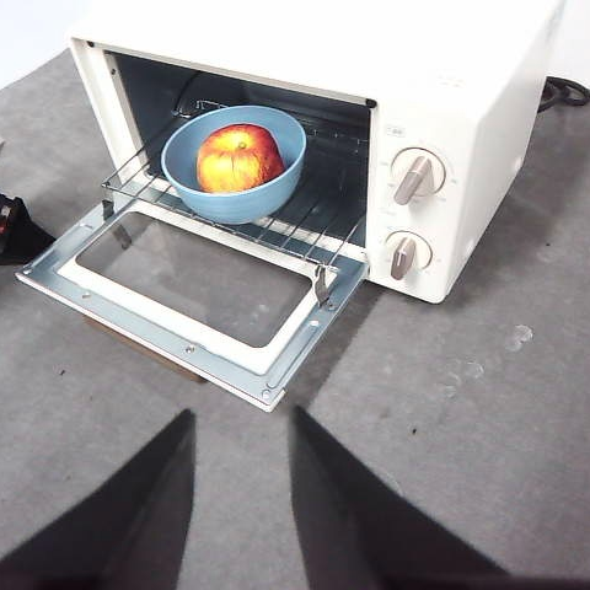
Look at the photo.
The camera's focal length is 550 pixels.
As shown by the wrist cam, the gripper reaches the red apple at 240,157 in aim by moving up.
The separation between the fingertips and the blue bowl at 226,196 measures 12.4 inches.
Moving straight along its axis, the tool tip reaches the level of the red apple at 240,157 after 13.4 inches.
